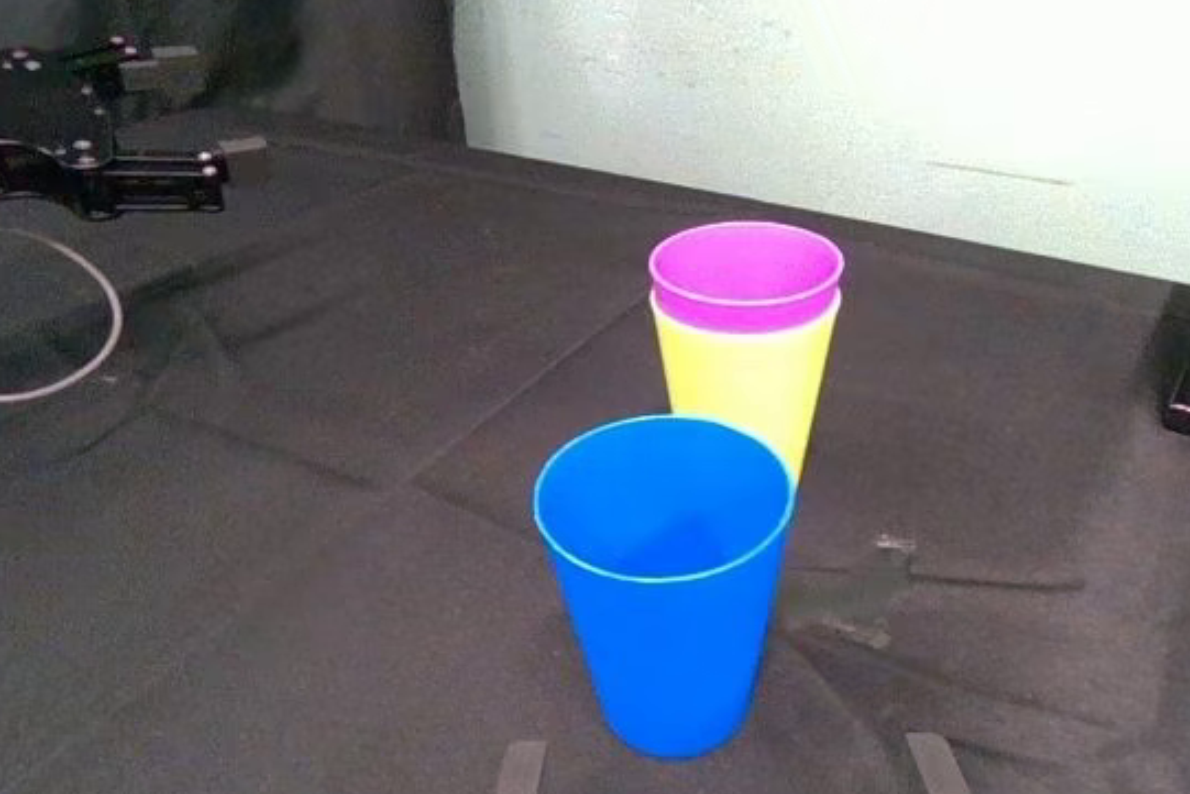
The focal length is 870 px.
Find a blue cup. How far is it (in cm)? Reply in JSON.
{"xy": [665, 513], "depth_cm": 25.2}
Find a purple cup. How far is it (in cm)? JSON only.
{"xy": [722, 276], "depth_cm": 31.0}
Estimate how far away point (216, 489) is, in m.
0.351
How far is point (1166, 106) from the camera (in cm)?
63.6
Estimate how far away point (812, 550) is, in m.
0.311
